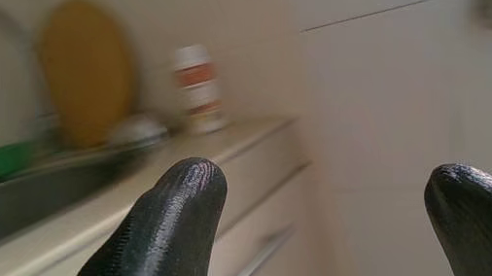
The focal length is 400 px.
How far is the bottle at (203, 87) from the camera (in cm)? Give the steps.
Physical span: about 5.6 cm
Edge pixels: (183, 93), (217, 84)
Apparent span = sqrt((217 - 183)^2 + (93 - 84)^2) = 35 px
Distance = focal length * physical span / apparent span = 400 * 5.6 / 35 = 64.0 cm
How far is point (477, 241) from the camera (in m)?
0.08
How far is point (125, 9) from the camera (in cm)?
76.1
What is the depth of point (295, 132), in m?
0.63
